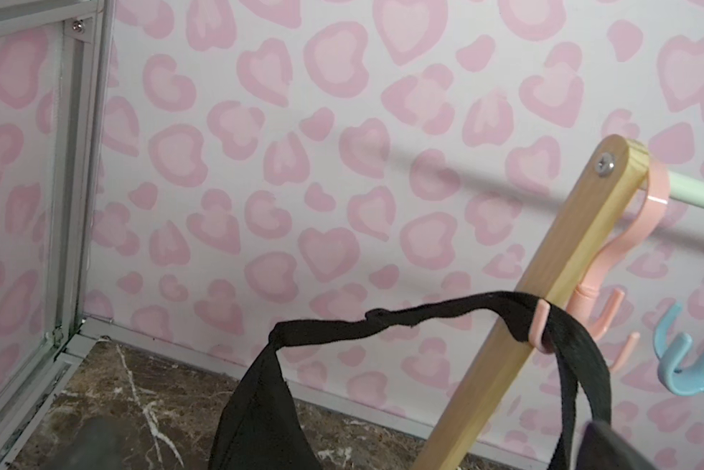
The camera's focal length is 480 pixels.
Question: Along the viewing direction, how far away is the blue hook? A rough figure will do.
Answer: 30 cm

